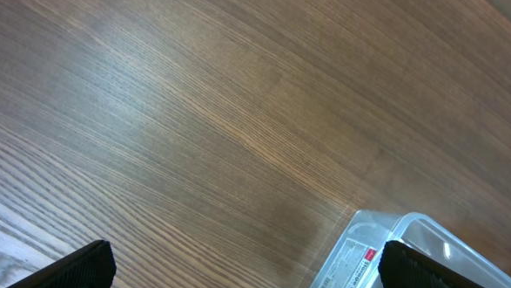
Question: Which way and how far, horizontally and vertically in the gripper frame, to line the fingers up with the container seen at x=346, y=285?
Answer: Right: 9.6 centimetres, down: 16.4 centimetres.

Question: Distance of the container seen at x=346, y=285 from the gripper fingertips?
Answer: Roughly 22.5 centimetres.

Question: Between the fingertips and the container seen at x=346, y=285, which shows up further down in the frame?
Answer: The container seen at x=346, y=285.

